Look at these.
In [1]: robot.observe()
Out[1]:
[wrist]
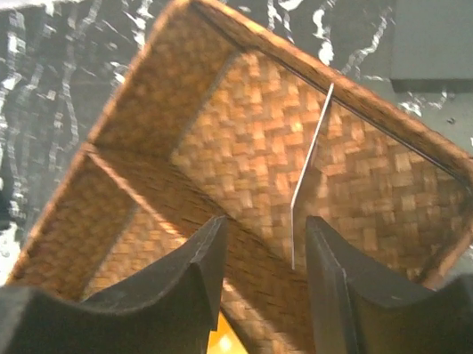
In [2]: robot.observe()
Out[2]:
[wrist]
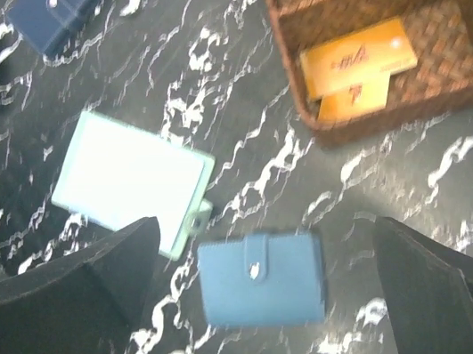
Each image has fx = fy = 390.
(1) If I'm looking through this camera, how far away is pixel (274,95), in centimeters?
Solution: 36.0 centimetres
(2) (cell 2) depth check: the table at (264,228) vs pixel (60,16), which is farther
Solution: pixel (60,16)
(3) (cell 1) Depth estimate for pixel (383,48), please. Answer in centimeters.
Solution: 23.3 centimetres
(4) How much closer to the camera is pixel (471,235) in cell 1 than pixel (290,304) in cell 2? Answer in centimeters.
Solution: 18.5 centimetres
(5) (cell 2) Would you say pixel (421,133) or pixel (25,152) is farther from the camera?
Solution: pixel (25,152)
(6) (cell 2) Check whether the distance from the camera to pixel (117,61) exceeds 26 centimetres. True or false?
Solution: true
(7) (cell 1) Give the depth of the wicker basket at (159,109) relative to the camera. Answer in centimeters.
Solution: 25.7 centimetres
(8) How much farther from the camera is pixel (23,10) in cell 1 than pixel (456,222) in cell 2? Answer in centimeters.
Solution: 9.4 centimetres
